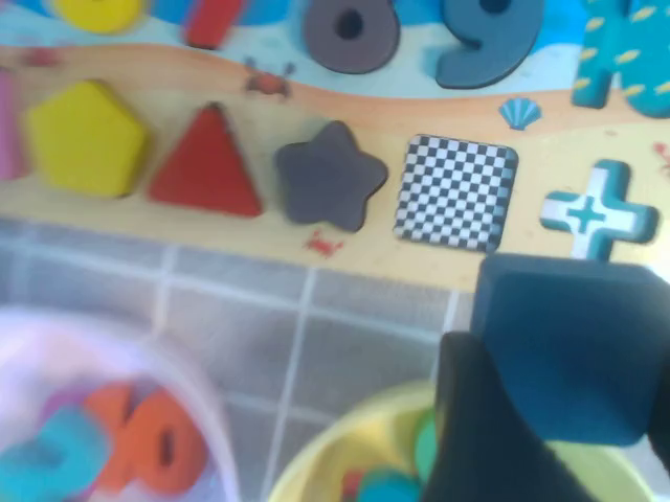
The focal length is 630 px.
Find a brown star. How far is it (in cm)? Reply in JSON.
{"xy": [331, 175], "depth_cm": 20.0}
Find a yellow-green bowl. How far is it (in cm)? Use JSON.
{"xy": [347, 445], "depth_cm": 22.1}
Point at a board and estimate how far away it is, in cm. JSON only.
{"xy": [314, 104], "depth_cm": 20.1}
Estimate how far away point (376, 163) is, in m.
0.199
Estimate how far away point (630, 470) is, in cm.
17.8
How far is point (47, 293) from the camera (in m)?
0.227
